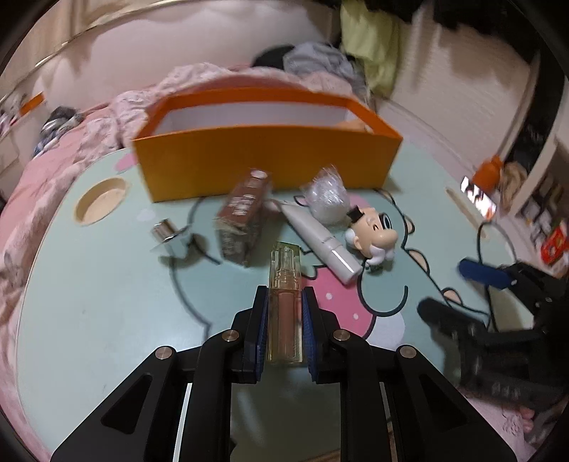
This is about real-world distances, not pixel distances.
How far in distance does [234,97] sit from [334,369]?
0.28 m

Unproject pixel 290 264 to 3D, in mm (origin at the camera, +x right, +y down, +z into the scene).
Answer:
(5, 15, 132)

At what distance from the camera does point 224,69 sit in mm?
675

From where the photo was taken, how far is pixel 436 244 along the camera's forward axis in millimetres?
177

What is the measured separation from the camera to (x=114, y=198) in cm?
18.8

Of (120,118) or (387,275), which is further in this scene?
(120,118)

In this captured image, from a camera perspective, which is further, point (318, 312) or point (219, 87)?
point (219, 87)

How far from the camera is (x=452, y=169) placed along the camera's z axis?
56.3cm

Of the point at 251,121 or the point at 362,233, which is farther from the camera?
the point at 251,121

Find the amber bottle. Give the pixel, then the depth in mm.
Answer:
(284, 284), 123 mm

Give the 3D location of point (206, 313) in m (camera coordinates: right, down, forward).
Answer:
(-0.047, 0.046, 0.124)

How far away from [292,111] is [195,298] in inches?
9.65

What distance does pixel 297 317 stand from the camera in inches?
4.28

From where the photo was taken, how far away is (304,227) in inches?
6.24

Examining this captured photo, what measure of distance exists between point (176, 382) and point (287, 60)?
1249 millimetres

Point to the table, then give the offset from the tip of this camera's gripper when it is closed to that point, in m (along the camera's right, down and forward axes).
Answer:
(106, 301), offset (-0.128, 0.011, -0.015)

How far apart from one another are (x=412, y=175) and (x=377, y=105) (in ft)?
2.71

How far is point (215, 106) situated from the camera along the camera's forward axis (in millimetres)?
224

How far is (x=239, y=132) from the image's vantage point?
0.14 metres
